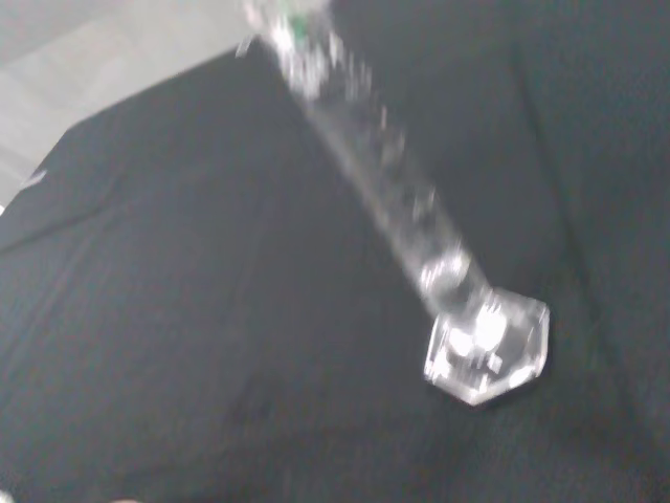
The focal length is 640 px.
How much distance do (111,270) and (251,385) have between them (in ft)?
0.846

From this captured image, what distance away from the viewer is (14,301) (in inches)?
24.62

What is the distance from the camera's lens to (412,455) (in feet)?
0.934

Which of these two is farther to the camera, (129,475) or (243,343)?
(243,343)

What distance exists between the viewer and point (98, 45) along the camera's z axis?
5.634 feet

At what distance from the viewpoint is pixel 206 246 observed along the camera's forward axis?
518 mm

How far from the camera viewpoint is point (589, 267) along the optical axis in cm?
31.6

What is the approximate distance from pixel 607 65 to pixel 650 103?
63mm

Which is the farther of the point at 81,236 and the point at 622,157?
the point at 81,236

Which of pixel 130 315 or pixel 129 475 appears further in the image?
pixel 130 315

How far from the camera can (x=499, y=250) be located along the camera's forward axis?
0.354 metres

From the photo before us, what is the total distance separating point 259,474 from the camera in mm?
320

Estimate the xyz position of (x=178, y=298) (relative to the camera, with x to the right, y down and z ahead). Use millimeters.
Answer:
(-120, 34, 481)

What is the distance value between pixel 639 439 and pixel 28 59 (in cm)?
196.7

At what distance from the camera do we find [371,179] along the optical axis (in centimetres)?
23.4

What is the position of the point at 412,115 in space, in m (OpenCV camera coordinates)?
(0.061, -0.110, 0.515)

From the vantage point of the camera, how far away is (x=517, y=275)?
334 millimetres

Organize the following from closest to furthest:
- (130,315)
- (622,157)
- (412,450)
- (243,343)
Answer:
(412,450) < (622,157) < (243,343) < (130,315)

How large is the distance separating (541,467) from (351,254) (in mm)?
198

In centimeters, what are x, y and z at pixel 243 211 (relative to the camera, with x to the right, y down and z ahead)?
(-7.9, -3.5, 53.3)

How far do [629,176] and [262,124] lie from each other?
394 mm

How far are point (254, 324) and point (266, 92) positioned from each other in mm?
375

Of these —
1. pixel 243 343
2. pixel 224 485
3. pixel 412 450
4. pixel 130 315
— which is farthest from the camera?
pixel 130 315
